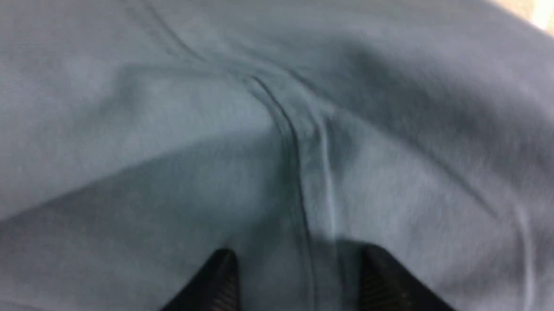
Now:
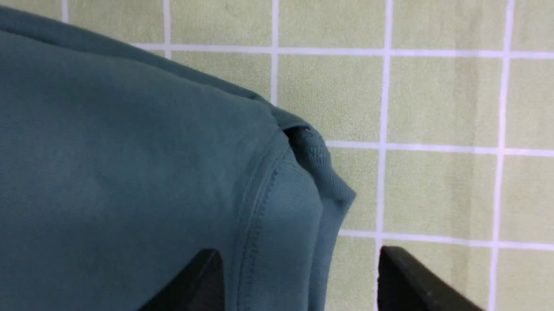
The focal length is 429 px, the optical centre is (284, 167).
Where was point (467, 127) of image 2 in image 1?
out of view
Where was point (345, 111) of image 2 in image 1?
out of view
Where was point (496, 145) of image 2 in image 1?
out of view
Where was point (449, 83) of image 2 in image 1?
out of view
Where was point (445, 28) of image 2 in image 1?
out of view
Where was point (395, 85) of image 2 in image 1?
out of view
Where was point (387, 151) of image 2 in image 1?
out of view
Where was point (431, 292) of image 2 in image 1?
on the gripper
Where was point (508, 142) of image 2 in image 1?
out of view
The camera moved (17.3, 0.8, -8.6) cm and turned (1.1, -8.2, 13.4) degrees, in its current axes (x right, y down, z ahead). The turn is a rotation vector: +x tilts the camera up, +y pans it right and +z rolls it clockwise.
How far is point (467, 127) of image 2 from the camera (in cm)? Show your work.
Match in image 1: out of view, so can't triangulate
Depth ≈ 17.7 cm
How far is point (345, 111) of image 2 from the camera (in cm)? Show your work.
Match in image 1: out of view, so can't triangulate
Depth ≈ 18.3 cm
